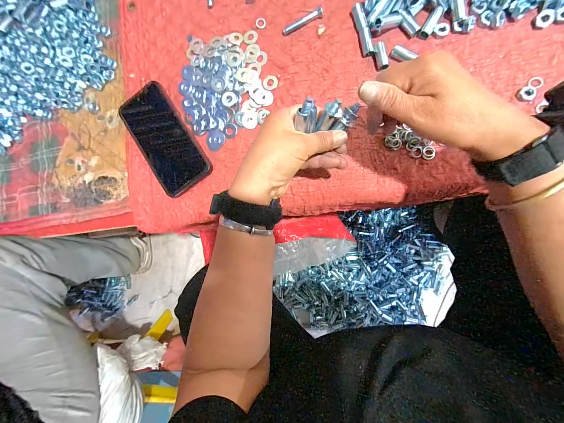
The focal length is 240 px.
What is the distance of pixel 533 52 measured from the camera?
297 mm

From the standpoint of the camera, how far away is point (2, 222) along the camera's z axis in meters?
0.436

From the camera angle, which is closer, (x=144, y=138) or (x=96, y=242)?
(x=144, y=138)

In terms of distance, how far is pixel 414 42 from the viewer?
321 millimetres

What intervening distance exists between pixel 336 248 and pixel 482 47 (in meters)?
0.448

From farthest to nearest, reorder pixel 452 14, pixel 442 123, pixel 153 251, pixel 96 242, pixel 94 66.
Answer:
pixel 153 251, pixel 96 242, pixel 94 66, pixel 452 14, pixel 442 123

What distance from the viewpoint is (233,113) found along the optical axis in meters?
0.350

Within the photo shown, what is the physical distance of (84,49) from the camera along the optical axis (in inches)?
15.36

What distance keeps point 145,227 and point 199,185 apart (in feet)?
0.378

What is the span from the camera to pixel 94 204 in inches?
15.29

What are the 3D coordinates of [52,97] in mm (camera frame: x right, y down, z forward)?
(-376, -187, 398)

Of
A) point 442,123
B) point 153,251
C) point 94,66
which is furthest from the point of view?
point 153,251

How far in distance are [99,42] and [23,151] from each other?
0.763 feet

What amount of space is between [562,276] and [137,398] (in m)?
0.785

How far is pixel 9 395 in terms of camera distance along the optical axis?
0.437 m

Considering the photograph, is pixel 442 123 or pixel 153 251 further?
pixel 153 251

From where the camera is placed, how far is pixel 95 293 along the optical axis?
872 mm

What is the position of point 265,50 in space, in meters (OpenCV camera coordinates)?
(-0.024, -0.232, 0.350)

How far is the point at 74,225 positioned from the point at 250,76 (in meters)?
0.375

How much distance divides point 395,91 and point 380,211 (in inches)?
20.55

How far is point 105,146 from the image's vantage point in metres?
0.389

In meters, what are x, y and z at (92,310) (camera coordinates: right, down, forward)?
(-0.697, 0.362, 0.892)

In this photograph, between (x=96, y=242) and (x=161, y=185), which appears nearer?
(x=161, y=185)
